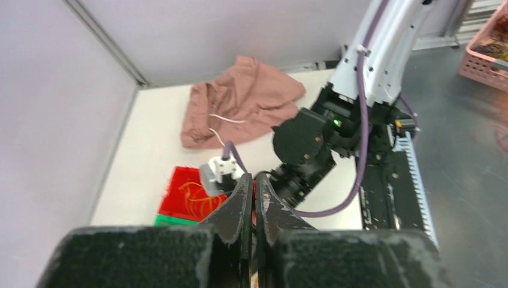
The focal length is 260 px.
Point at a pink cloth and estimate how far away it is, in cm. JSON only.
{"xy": [251, 95], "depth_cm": 76.4}
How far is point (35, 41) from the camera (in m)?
0.621
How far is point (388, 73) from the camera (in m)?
0.457
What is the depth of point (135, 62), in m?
0.906
